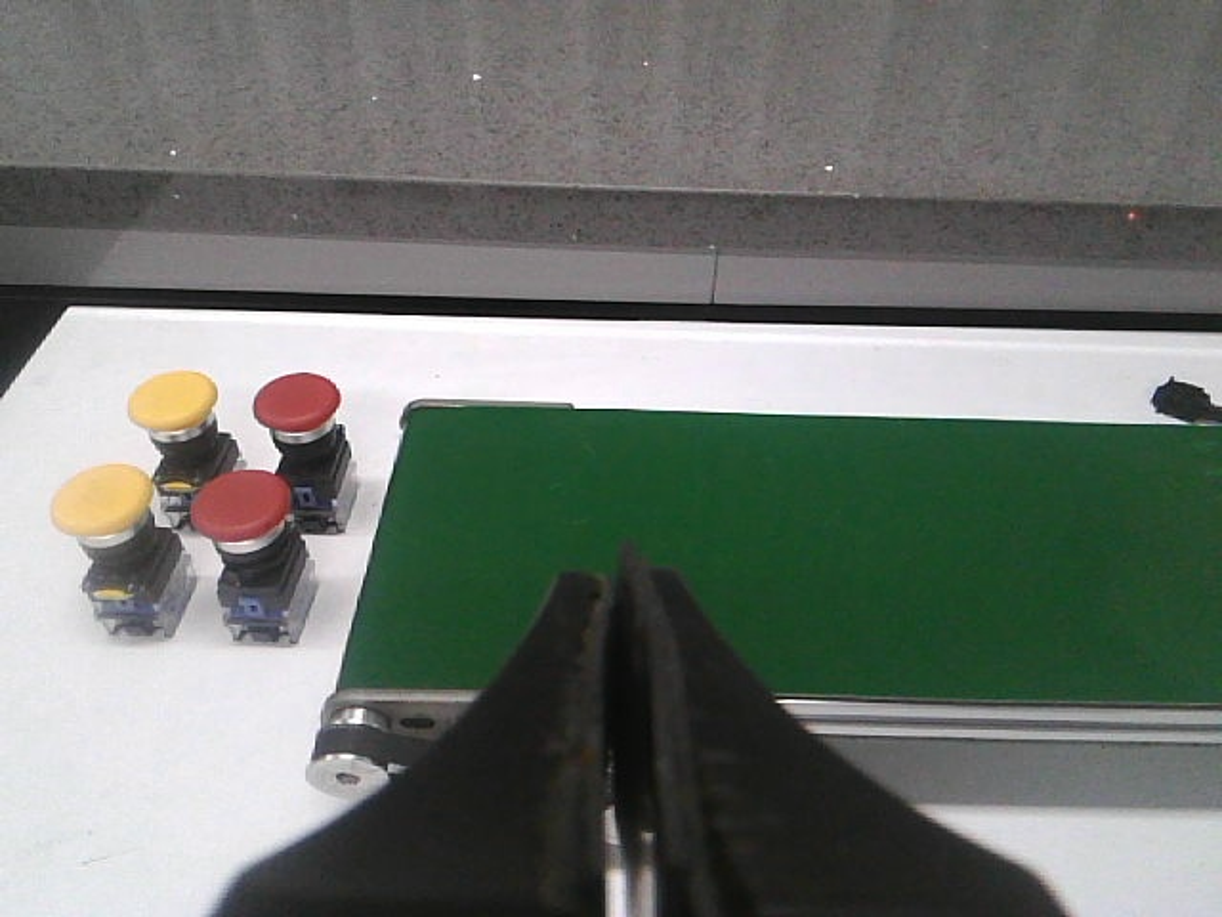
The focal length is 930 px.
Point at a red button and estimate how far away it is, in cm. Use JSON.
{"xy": [298, 402], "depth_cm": 43.2}
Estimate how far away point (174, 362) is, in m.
0.563
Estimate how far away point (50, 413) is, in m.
0.527
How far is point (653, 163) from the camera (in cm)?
56.7
